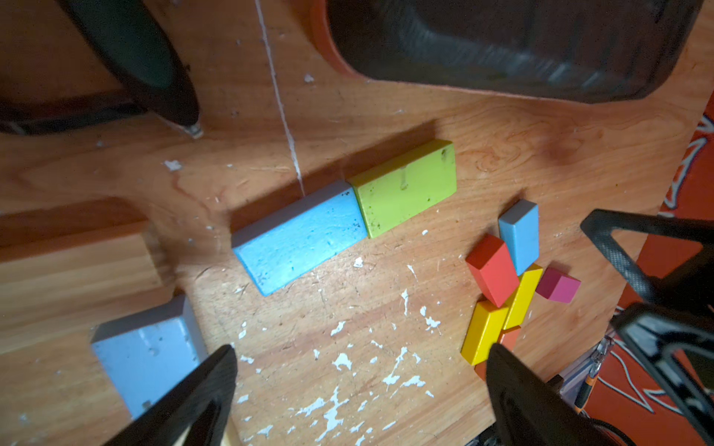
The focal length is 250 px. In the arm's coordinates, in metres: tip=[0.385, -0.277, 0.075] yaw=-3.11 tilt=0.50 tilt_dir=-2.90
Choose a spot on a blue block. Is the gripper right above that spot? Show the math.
Blue block: pixel (299, 237)
Spot straight below the gripper: (314, 278)
Gap right in the image: about -0.009 m
Gap up in the image: about 0.032 m
Image right, in the arm's axes = (cos(yaw), sin(yaw)) = (cos(-3.11), sin(-3.11)) = (-1.000, -0.032)
Image up, in the arm's axes = (-sin(yaw), cos(yaw)) = (0.032, -1.000)
Move = gap right * image right + gap up * image up = -0.009 * (-1.000, -0.032) + 0.032 * (0.032, -1.000) = (0.010, -0.032) m
Goal = tip + move = (0.385, -0.277) + (0.010, -0.032) = (0.395, -0.309) m
Distance to move = sqrt(0.010^2 + (-0.032)^2) = 0.034 m
Lined up (within 0.02 m)? 0.034 >= 0.02, so no
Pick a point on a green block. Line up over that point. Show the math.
Green block: pixel (405, 185)
Spot straight below the gripper: (314, 278)
Gap right in the image: about 0.049 m
Gap up in the image: about 0.048 m
Image right, in the arm's axes = (cos(yaw), sin(yaw)) = (cos(-3.11), sin(-3.11)) = (-1.000, -0.032)
Image up, in the arm's axes = (-sin(yaw), cos(yaw)) = (0.032, -1.000)
Move = gap right * image right + gap up * image up = 0.049 * (-1.000, -0.032) + 0.048 * (0.032, -1.000) = (-0.047, -0.050) m
Goal = tip + move = (0.385, -0.277) + (-0.047, -0.050) = (0.338, -0.327) m
Distance to move = sqrt((-0.047)^2 + (-0.050)^2) = 0.069 m
Lined up before moving (within 0.02 m)? 0.069 >= 0.02, so no
